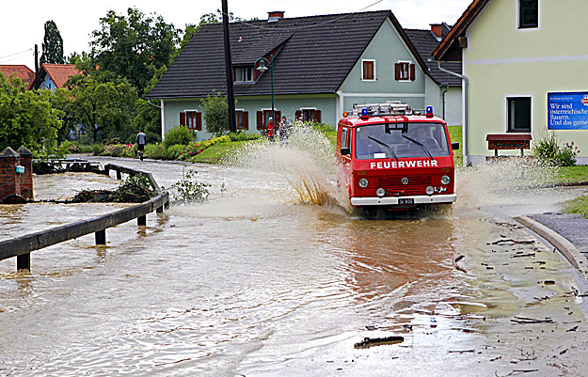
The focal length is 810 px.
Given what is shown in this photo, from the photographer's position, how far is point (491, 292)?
8695 mm

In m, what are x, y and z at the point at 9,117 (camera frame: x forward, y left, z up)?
(29.05, 10.13, 2.55)

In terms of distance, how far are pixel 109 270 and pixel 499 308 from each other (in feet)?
16.9

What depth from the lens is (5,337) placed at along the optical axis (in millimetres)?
7207

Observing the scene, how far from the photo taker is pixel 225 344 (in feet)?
22.6

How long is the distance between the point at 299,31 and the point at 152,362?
51.4 meters

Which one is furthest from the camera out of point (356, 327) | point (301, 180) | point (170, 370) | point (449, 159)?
point (301, 180)

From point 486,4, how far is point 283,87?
84.1ft

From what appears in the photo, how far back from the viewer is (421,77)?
185 ft

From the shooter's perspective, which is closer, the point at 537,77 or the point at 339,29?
the point at 537,77

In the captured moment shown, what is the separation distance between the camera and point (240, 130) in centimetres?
5431

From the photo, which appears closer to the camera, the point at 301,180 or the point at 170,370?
the point at 170,370

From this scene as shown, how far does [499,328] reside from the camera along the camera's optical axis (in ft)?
23.5

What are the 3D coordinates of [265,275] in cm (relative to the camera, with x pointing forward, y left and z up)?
(995, 34, -107)

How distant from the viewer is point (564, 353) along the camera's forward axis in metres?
6.36

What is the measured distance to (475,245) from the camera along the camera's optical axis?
12055 mm

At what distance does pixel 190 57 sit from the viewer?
191ft

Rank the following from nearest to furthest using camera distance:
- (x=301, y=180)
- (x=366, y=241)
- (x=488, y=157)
1. (x=366, y=241)
2. (x=301, y=180)
3. (x=488, y=157)

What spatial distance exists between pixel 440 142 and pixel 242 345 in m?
9.49

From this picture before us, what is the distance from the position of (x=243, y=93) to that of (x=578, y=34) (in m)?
30.4

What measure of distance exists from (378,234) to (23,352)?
7.82m

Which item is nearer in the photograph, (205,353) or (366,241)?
(205,353)

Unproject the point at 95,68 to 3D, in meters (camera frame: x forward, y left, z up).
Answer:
(73.12, 17.82, 10.81)
